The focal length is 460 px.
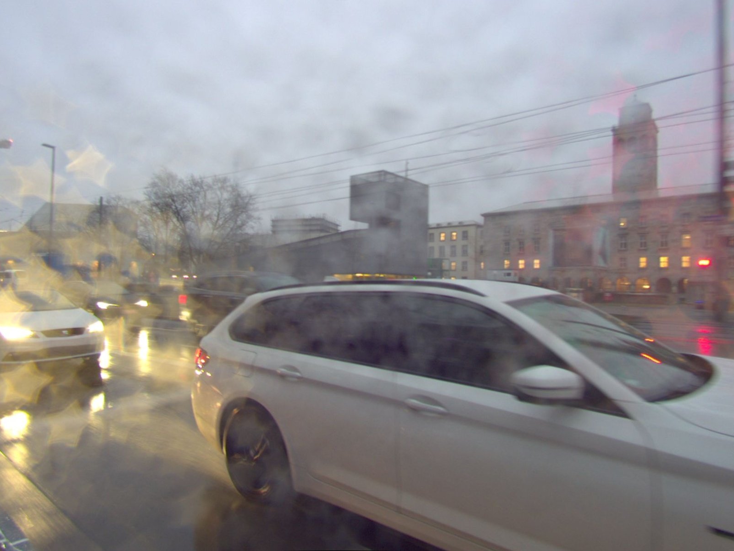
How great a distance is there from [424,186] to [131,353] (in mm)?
45521

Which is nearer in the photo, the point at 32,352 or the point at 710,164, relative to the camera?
the point at 32,352

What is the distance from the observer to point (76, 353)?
798 cm

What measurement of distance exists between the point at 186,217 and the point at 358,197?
34.7 m

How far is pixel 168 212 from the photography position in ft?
231

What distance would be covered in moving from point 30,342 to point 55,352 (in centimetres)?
42

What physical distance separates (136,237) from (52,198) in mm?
45959

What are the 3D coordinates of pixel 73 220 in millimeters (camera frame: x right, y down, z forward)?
(-50385, -9172, 76050)

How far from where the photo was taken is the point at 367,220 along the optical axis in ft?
166

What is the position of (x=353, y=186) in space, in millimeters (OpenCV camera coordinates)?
(-1577, -9722, 51526)

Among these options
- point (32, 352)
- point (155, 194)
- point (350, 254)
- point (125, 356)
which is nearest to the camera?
point (32, 352)

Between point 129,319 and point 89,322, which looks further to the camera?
point 129,319

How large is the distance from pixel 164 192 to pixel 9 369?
68252 millimetres

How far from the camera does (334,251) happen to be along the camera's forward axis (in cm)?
5311

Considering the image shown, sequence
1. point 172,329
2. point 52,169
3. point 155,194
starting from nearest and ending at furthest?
1. point 172,329
2. point 52,169
3. point 155,194

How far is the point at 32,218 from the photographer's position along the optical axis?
2880cm

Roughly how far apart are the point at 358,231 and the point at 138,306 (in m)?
37.0

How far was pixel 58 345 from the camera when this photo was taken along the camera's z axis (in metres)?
7.73

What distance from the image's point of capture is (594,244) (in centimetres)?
5611

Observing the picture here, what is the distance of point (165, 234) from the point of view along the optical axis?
251 feet

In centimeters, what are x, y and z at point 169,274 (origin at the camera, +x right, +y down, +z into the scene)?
(-3090, -18, 6994)

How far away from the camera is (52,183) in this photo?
81.1 ft

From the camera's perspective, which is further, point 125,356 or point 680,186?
point 680,186
